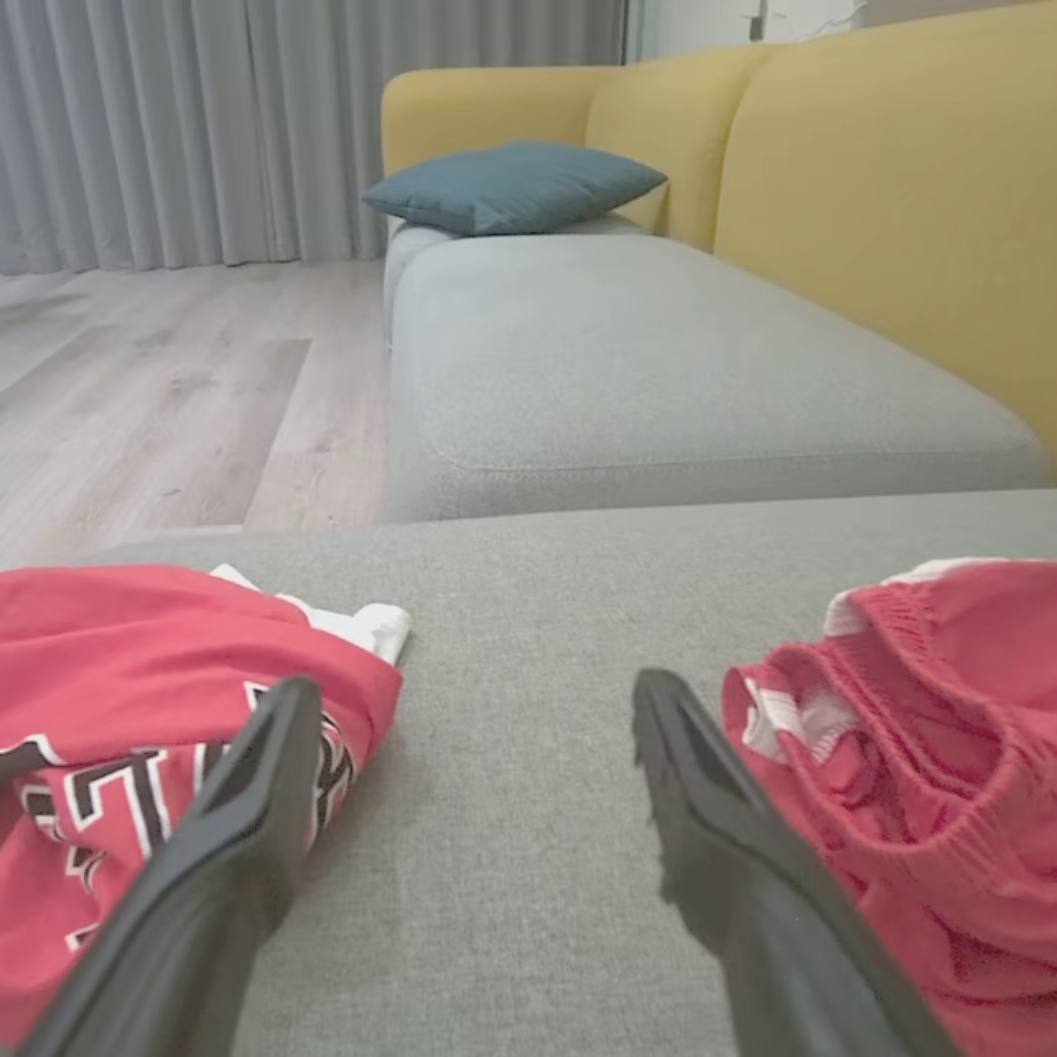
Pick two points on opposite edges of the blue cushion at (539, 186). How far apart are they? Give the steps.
Real size ≈ 63.8 cm
Opposite edges: (366, 196), (663, 180)
Size in pixels = sqrt((663 - 366)^2 + (196 - 180)^2) = 297 px
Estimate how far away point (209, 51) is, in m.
3.068
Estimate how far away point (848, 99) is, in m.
1.050
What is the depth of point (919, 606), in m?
0.241
